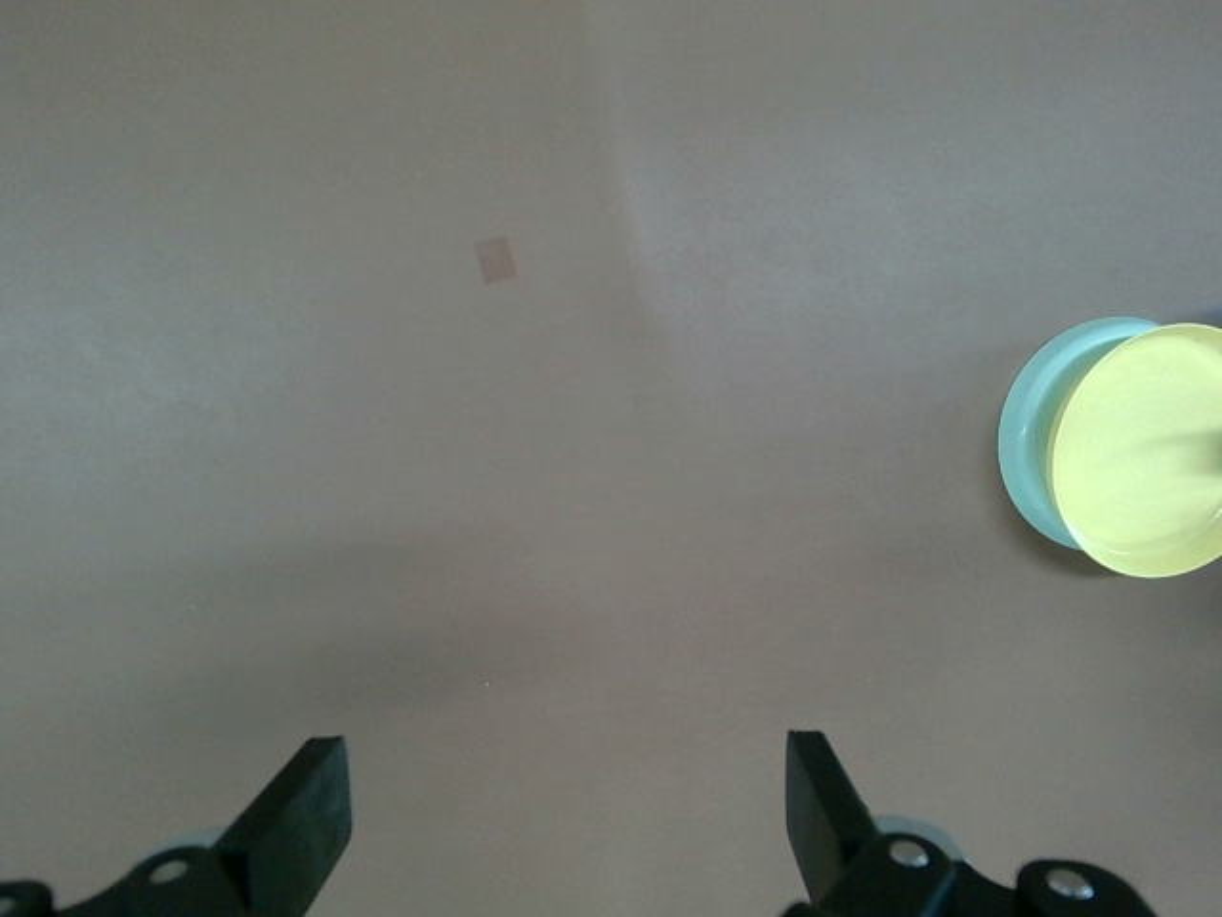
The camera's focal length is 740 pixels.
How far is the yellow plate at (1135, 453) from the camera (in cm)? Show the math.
Physical size ≈ 17.5 cm
Opposite edges: (1135, 337), (1135, 575)
Size in the image = 575 − 337 = 238 px
Distance from the camera = focal length × physical size ÷ size in the image = 740 × 17.5 ÷ 238 = 54.4 cm
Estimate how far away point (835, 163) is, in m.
0.534
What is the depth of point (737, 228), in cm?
53.7
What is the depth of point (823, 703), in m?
0.583
